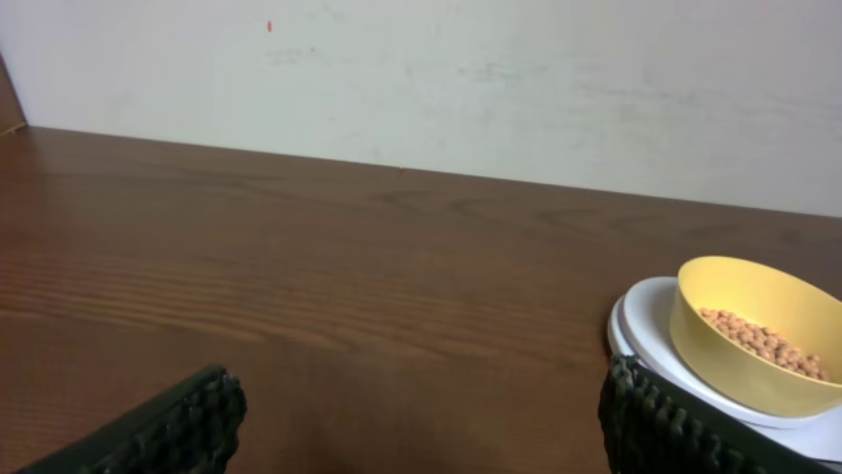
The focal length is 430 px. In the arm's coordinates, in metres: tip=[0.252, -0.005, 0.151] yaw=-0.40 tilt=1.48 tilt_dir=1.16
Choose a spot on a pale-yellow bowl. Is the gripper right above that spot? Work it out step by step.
Pale-yellow bowl: at (729, 283)
Where the gripper would land: below the image
Error right in the image: about 0.250 m
Error up in the image: about 0.200 m
Image right, in the arm's axes = (cos(yaw), sin(yaw)) = (cos(-0.40), sin(-0.40)) = (0.921, -0.389)
Image up, in the arm's axes = (-sin(yaw), cos(yaw)) = (0.389, 0.921)
Move = error right * image right + error up * image up = 0.250 * (0.921, -0.389) + 0.200 * (0.389, 0.921) = (0.308, 0.087) m
Goal = tip + move = (0.252, -0.005) + (0.308, 0.087) = (0.560, 0.082) m
Distance to move = sqrt(0.308^2 + 0.087^2) = 0.320 m
Lined up (within 0.02 m)? 0.320 >= 0.02, so no
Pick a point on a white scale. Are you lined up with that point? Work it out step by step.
White scale: at (808, 435)
Where the gripper would land: below the image
Error right in the image: about 0.260 m
Error up in the image: about 0.101 m
Image right, in the arm's axes = (cos(yaw), sin(yaw)) = (cos(-0.40), sin(-0.40)) = (0.921, -0.389)
Image up, in the arm's axes = (-sin(yaw), cos(yaw)) = (0.389, 0.921)
Move = error right * image right + error up * image up = 0.260 * (0.921, -0.389) + 0.101 * (0.389, 0.921) = (0.279, -0.008) m
Goal = tip + move = (0.252, -0.005) + (0.279, -0.008) = (0.531, -0.013) m
Distance to move = sqrt(0.279^2 + (-0.008)^2) = 0.279 m
Lined up (within 0.02 m)? 0.279 >= 0.02, so no
